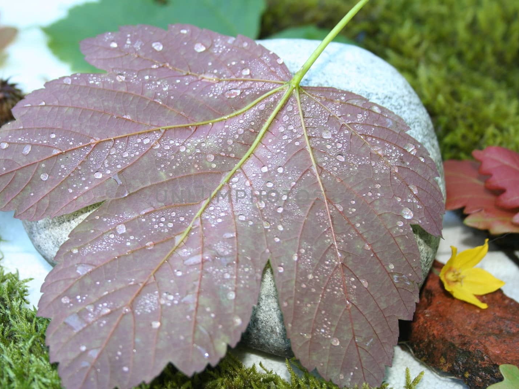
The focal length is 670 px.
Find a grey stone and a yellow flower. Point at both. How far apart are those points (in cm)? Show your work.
Grey stone: pixel (322, 74), depth ≈ 21.6 cm
Yellow flower: pixel (468, 276), depth ≈ 20.7 cm
Difference across the image ≈ 7.8 cm
Depth difference = 21.6 − 20.7 = 0.9 cm
Total distance = √(difference across the image² + depth difference²) = √(7.8² + 0.9²) = 7.9 cm
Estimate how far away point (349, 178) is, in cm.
18.1
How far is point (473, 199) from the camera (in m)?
0.222
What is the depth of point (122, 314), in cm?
16.6
